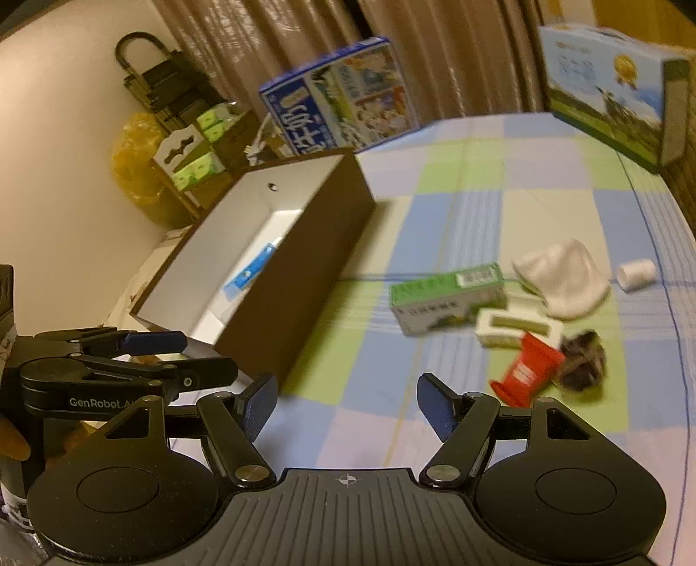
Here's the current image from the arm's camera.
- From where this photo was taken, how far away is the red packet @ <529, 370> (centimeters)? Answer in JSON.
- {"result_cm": 24.1}
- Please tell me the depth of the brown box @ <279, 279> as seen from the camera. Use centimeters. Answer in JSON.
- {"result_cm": 34.1}
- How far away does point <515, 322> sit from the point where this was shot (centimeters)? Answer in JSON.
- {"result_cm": 28.0}
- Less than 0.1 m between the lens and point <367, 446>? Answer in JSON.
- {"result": false}
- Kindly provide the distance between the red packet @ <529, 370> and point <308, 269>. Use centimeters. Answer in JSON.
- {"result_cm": 26.4}
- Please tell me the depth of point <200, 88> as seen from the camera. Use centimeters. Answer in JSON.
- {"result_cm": 153.8}
